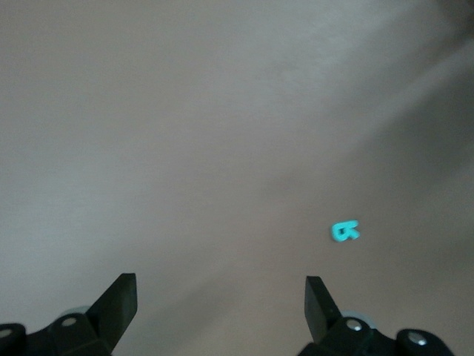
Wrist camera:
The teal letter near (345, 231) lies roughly 11.1 in from the fingertips.
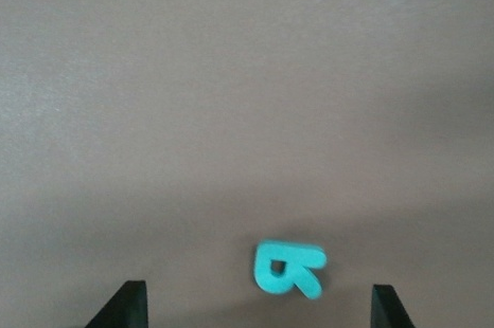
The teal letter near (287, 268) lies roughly 1.6 in from the fingertips.
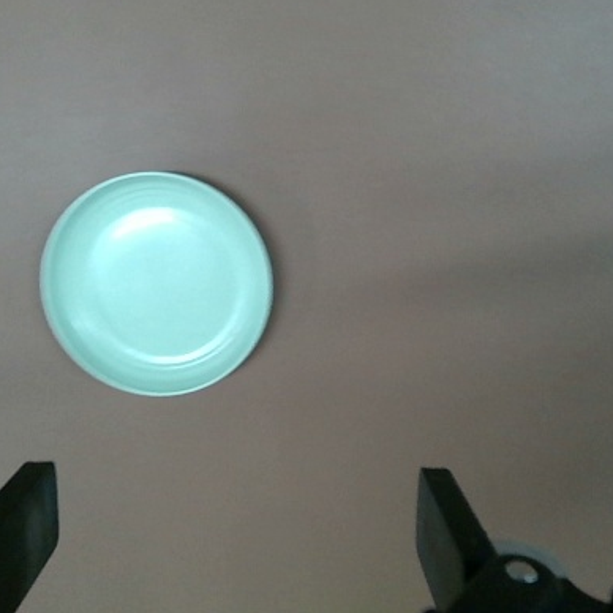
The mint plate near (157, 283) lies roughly 16.0 in from the fingertips.
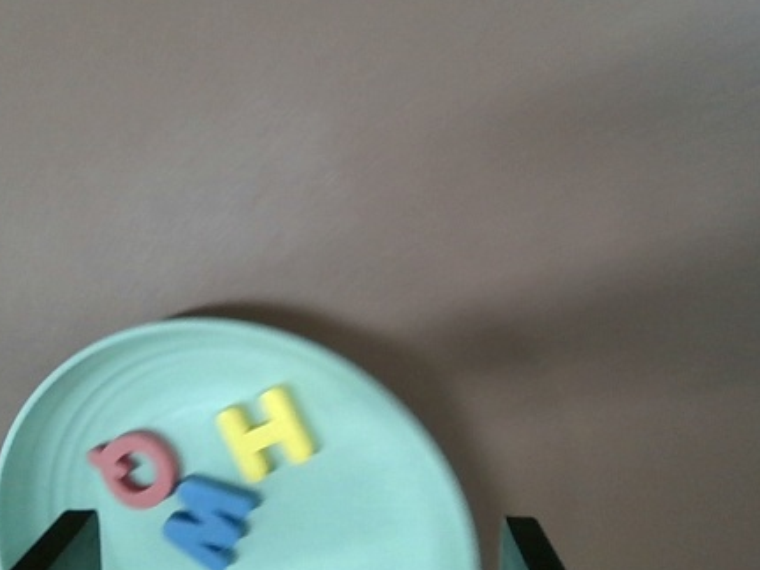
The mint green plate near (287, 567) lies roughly 5.2 in from the fingertips.
